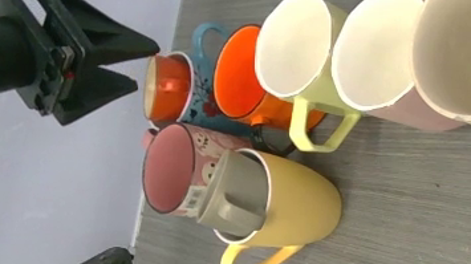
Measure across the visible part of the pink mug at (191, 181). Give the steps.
Real span ≈ 8.0 cm
Opposite edges: (187, 215), (198, 127)
Span in pixels = √((198 - 187)² + (215 - 127)²) = 89 px
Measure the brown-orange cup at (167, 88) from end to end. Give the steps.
Real span ≈ 6.3 cm
Opposite edges: (167, 56), (167, 121)
Span in pixels = 121 - 56 = 65 px
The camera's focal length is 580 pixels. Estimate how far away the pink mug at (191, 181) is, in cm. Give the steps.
Depth = focal length · real span / span in pixels = 580 · 8.0 / 89 = 52.1 cm
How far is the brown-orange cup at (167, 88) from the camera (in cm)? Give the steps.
Depth = focal length · real span / span in pixels = 580 · 6.3 / 65 = 56.2 cm
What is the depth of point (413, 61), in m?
0.327
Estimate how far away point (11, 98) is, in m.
0.714
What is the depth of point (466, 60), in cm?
34.8
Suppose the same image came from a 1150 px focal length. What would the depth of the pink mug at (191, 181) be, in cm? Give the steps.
Depth = focal length · real span / span in pixels = 1150 · 8.0 / 89 = 103.4 cm
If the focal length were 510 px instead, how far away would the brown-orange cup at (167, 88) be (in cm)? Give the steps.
Depth = focal length · real span / span in pixels = 510 · 6.3 / 65 = 49.4 cm
